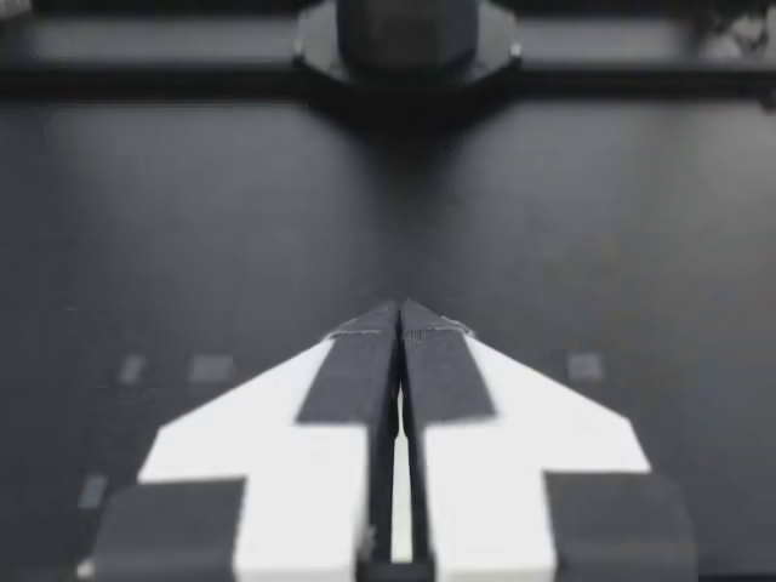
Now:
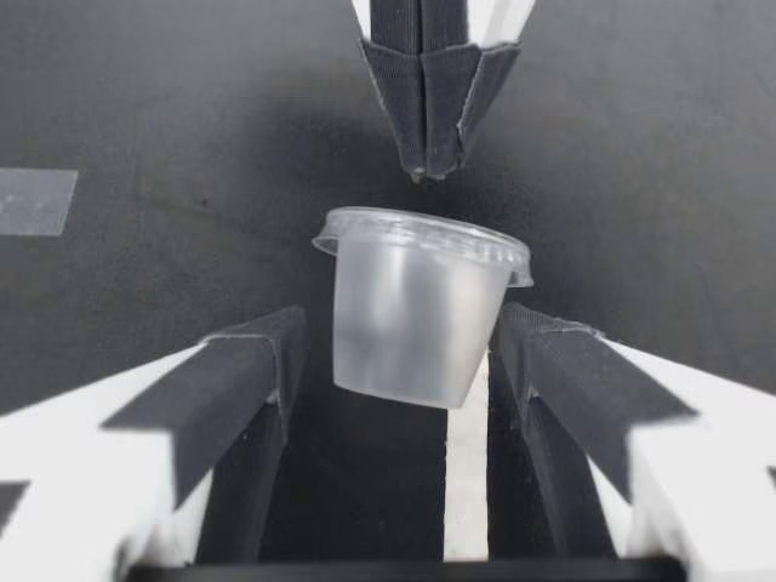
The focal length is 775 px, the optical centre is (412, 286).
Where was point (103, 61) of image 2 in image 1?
[241, 316]
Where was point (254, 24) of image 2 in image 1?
[306, 298]
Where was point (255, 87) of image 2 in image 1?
[307, 323]
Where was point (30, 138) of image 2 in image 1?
[212, 347]
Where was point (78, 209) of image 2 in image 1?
[234, 373]
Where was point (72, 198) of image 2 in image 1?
[232, 369]
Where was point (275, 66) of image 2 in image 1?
[316, 314]
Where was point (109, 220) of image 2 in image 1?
[248, 376]
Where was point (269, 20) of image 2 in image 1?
[312, 296]
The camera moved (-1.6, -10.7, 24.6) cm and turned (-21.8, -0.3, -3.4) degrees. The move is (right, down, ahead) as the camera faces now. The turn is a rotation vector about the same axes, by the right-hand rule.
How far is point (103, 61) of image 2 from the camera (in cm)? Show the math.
Match in image 1: (241, 316)
Lens distortion: small
Corrected for the turn = (241, 316) rotated by (21.8, 0.3, 3.4) degrees = (242, -1)
Disparity in x = 242 − 103 = 139 px
Pixels from centre = 242 − 412 = -170 px
Depth = (focal length × move right − pixels from centre × move ahead) ÷ disparity = (775 × (-1.6) − (-170) × 24.6) ÷ 139 = (-1240 − (-4182)) ÷ 139 = 2942 ÷ 139 = 21.2 cm
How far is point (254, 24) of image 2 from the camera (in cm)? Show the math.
Match in image 1: (306, 298)
Lens distortion: small
Corrected for the turn = (306, 298) rotated by (21.8, 0.3, 3.4) degrees = (311, -17)
Disparity in x = 311 − 254 = 57 px
Pixels from centre = 311 − 412 = -101 px
Depth = (focal length × move right − pixels from centre × move ahead) ÷ disparity = (775 × (-1.6) − (-101) × 24.6) ÷ 57 = (-1240 − (-2484.6)) ÷ 57 = 1244.6 ÷ 57 = 21.8 cm
